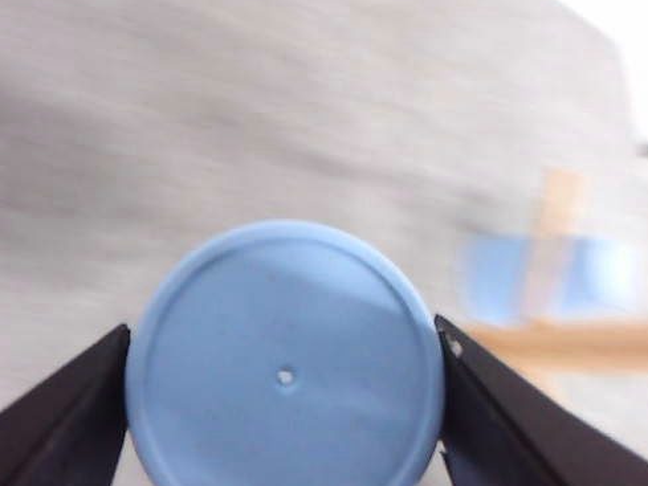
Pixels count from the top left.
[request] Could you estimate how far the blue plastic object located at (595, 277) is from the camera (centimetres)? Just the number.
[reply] 47.6
